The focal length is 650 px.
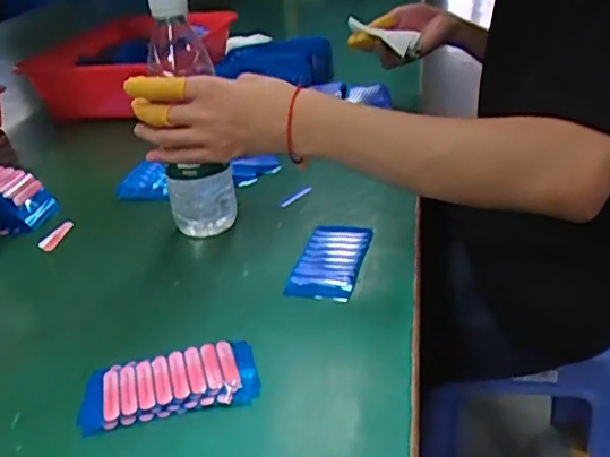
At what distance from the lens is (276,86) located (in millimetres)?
589

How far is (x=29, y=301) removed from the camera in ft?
1.931

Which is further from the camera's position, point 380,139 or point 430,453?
point 430,453

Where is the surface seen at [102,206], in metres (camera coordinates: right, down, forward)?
(-0.232, -0.025, 0.741)

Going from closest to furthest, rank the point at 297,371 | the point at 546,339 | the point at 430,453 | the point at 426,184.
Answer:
the point at 297,371, the point at 426,184, the point at 546,339, the point at 430,453

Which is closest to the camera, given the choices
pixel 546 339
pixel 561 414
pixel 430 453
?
pixel 546 339

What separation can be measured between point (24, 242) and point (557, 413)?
1.151 metres

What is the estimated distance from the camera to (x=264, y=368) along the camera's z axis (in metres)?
0.471

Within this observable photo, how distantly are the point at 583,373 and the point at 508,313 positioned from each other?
131 millimetres

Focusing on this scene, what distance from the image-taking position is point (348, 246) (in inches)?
23.49

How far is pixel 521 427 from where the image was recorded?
1375mm

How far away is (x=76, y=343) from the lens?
0.523 m

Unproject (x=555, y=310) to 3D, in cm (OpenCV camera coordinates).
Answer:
(34.7, 11.4, 89.8)

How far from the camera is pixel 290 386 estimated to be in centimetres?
45.3

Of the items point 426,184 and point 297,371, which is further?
point 426,184

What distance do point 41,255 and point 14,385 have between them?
0.650ft

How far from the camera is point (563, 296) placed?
87.8 centimetres

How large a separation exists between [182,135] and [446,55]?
58.6 centimetres

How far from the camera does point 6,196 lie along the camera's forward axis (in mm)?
699

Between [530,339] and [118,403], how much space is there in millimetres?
675

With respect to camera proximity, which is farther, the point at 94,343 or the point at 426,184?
the point at 426,184

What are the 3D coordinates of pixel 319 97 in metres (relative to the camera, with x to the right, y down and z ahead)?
(0.013, -0.115, 0.568)

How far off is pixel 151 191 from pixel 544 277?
51.5cm
